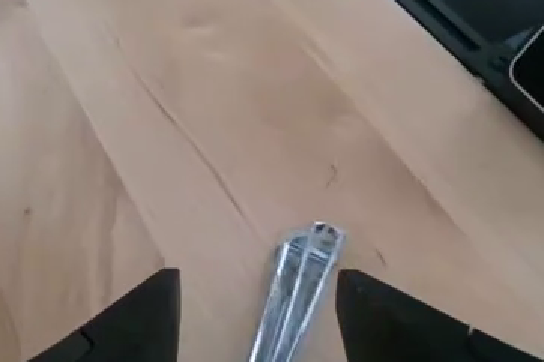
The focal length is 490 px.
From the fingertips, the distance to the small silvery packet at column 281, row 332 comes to 3cm.
